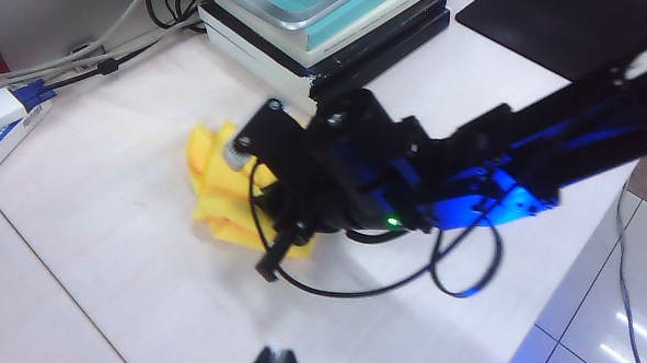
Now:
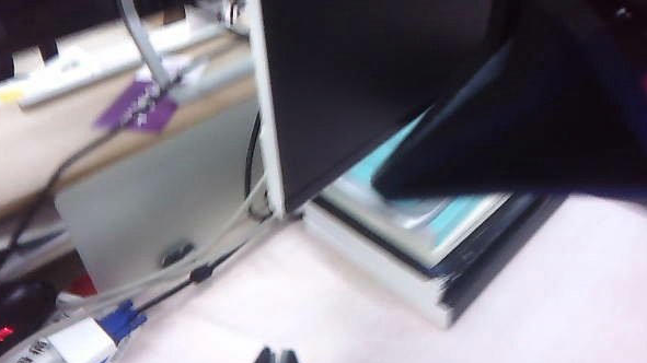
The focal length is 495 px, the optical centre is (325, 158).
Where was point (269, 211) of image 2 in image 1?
[173, 21]
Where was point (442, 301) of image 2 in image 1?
[313, 93]
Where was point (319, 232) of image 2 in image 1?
[217, 40]
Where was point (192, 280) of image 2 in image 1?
[99, 71]
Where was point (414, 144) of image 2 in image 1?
moved
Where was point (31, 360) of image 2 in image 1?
out of view
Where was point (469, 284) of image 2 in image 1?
[337, 84]
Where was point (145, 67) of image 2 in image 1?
out of view
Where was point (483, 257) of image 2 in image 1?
[354, 65]
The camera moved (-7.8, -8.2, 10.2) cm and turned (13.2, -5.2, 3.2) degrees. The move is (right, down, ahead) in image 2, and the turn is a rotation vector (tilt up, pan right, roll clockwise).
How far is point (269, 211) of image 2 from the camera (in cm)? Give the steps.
Match in image 1: (173, 21)
Lens distortion: small
With the camera's turn undone = (173, 21) rotated by (-13.2, 5.2, -3.2) degrees = (221, 147)
Shift in y = 147 - 211 = -64 px
Pixels from centre = 147 - 158 = -11 px
Depth = (focal length × move down - pixels from centre × move ahead) / shift = (495 × (-8.2) - (-11) × 10.2) / (-64) = (-4059 - (-112.2)) / (-64) = -3946.8 / (-64) = 61.7 cm
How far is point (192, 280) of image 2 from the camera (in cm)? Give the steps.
Match in image 1: (99, 71)
Lens distortion: small
With the camera's turn undone = (99, 71) rotated by (-13.2, 5.2, -3.2) degrees = (152, 198)
Shift in y = 198 - 280 = -82 px
Pixels from centre = 198 - 158 = 40 px
Depth = (focal length × move down - pixels from centre × move ahead) / shift = (495 × (-8.2) - 40 × 10.2) / (-82) = (-4059 - 408) / (-82) = -4467 / (-82) = 54.5 cm
